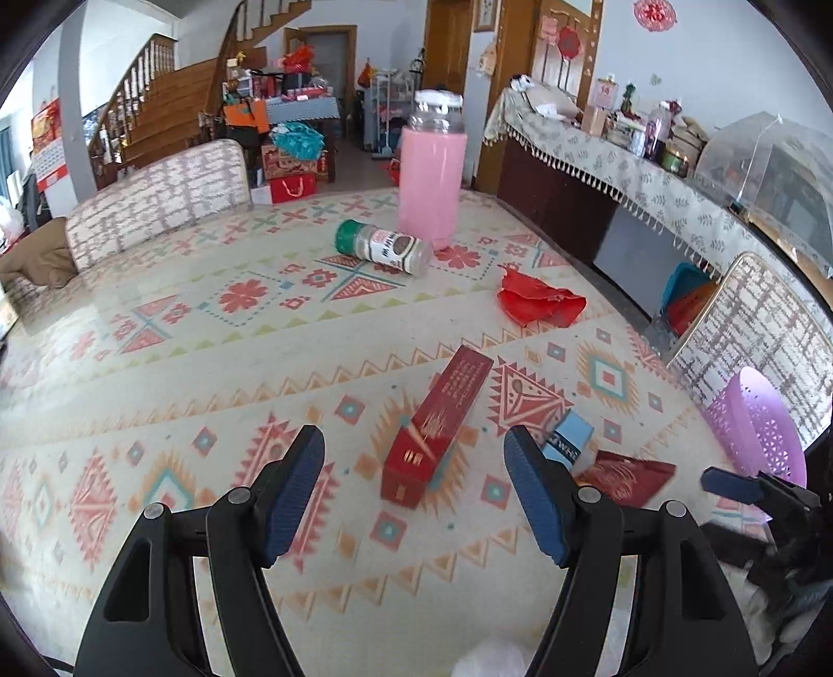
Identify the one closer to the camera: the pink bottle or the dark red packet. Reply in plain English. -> That's the dark red packet.
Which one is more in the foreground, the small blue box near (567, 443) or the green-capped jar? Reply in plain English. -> The small blue box is closer to the camera.
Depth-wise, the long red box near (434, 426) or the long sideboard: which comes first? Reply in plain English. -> Looks like the long red box.
